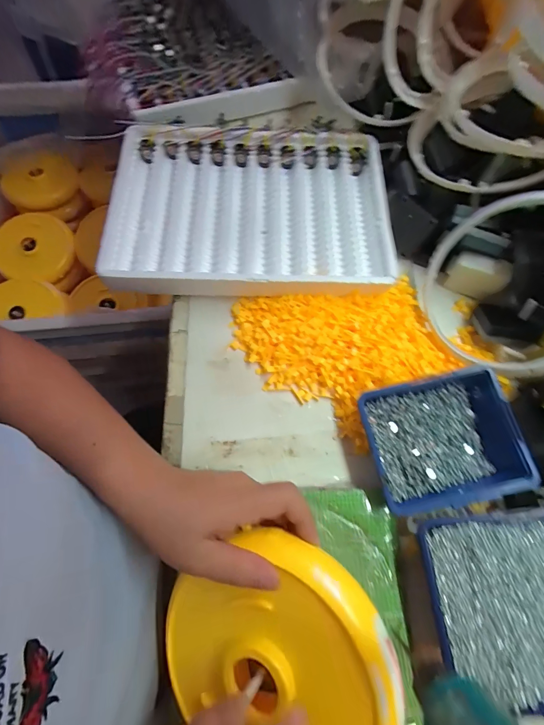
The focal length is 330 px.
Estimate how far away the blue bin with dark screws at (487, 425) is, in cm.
33.9
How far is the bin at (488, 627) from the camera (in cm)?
29.4
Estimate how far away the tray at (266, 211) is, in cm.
42.8
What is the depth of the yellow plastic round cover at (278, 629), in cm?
24.2
